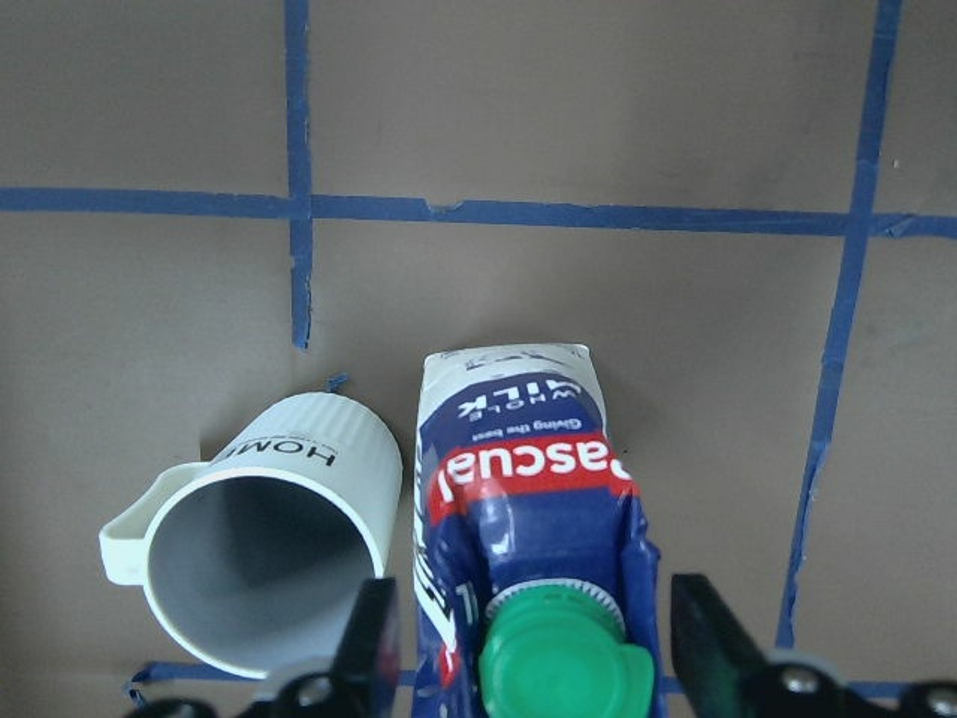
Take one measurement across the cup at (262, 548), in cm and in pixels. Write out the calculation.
True span ≈ 11.8 cm
Opposite edges: (170, 635), (388, 430)
Span in pixels = √((388 − 170)² + (635 − 430)²) = 299 px
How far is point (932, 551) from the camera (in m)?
0.343
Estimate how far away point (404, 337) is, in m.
0.316
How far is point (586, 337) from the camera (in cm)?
31.6
